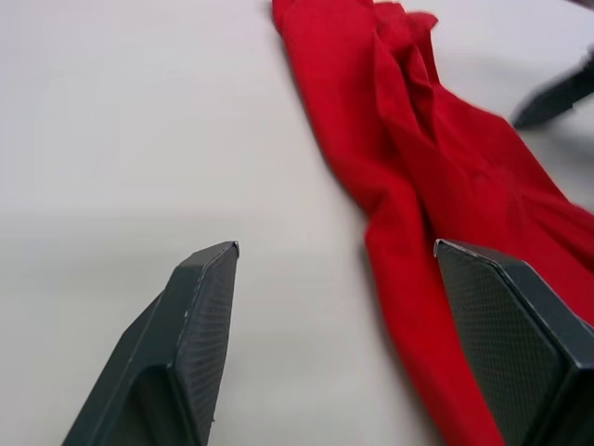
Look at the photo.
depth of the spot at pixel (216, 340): 8 centimetres
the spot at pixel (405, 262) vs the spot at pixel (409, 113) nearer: The spot at pixel (405, 262)
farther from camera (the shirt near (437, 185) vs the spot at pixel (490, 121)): The spot at pixel (490, 121)
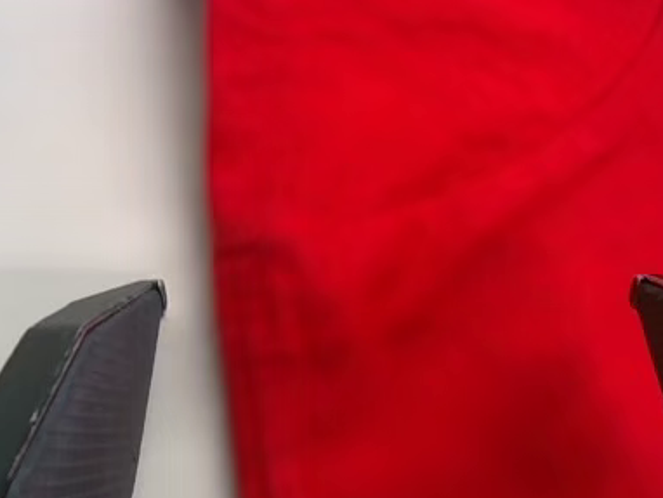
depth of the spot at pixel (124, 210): 10 centimetres
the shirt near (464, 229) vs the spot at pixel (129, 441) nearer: The spot at pixel (129, 441)
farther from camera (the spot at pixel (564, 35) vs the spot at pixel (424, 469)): The spot at pixel (564, 35)
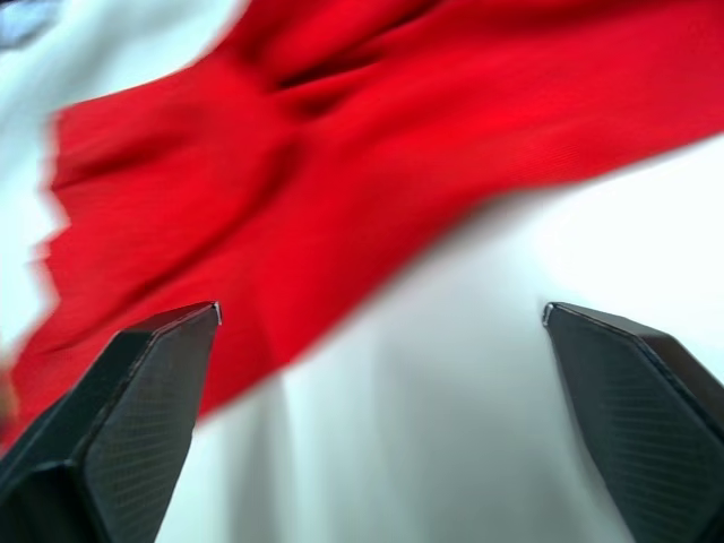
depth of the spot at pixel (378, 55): 15 centimetres
